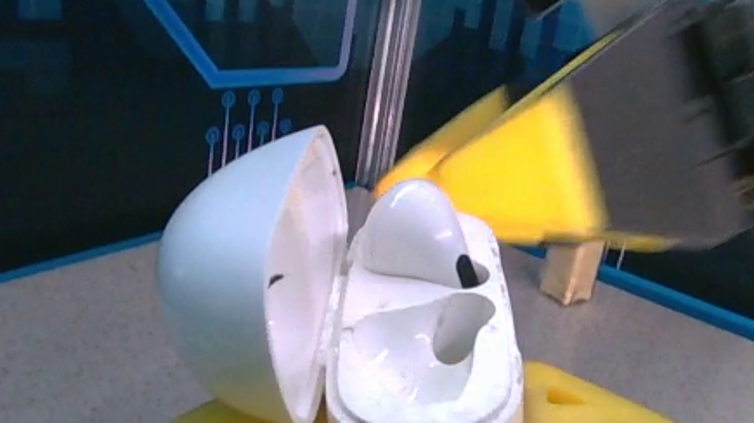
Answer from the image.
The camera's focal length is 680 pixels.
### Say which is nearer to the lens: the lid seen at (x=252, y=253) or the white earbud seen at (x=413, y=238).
The lid.

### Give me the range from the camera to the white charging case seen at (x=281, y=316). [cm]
6.5 cm.

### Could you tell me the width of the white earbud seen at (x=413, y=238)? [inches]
0.5 in.

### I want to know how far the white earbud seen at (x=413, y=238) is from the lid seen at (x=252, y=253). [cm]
2.5 cm.

